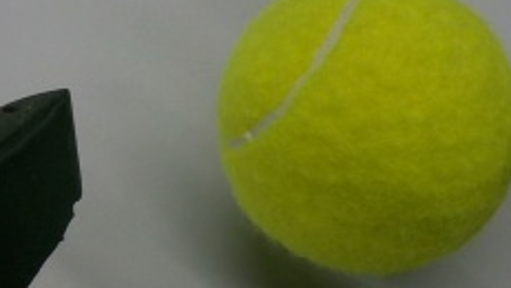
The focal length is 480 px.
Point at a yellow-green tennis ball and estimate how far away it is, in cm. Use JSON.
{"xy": [372, 116], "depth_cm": 8.3}
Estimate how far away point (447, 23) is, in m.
0.089
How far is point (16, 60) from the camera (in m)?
0.151
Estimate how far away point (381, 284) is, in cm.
12.7
